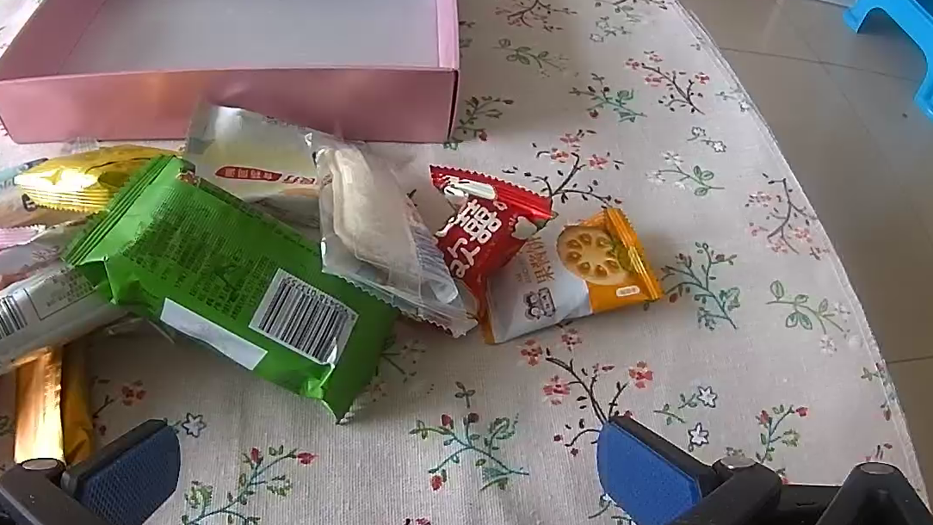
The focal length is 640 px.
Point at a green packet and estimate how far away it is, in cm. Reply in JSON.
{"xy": [226, 278], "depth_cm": 19.8}
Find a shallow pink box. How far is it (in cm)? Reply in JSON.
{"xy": [235, 94], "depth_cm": 29.0}
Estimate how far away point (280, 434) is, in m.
0.225
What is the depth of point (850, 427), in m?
0.212
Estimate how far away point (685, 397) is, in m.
0.230
